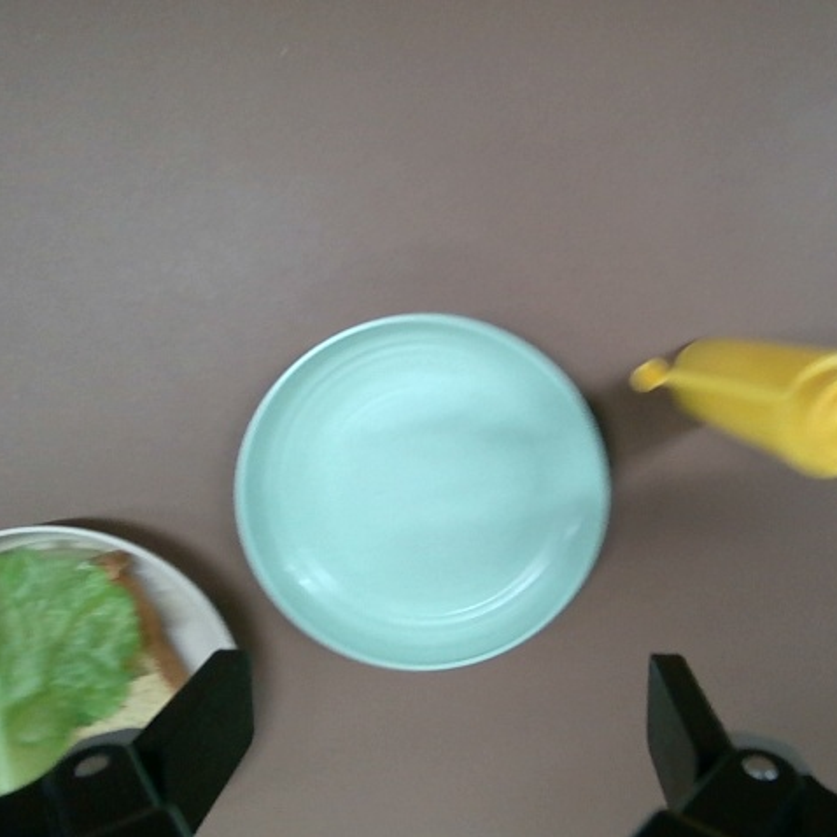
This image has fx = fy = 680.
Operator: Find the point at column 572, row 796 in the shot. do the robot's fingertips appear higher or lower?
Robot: In the shot, the robot's fingertips appear higher than the point at column 572, row 796.
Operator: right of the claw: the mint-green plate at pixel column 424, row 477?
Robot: No
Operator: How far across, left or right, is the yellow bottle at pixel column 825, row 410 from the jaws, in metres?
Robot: From here, 0.129 metres to the right.
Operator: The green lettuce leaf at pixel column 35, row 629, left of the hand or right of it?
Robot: Left, judging by the image.
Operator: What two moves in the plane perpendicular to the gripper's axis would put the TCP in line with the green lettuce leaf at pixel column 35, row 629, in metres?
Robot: Shift 0.232 metres to the left and 0.070 metres down.
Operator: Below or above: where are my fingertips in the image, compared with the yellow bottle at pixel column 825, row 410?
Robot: The fingertips appear below the yellow bottle at pixel column 825, row 410 in the image.
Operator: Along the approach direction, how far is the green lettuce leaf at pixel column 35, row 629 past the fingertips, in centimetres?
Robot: That'd be 18.4 centimetres.
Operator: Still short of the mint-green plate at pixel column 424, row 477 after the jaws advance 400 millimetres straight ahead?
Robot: No
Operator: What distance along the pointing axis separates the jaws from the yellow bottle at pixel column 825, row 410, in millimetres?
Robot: I'd say 88 millimetres.
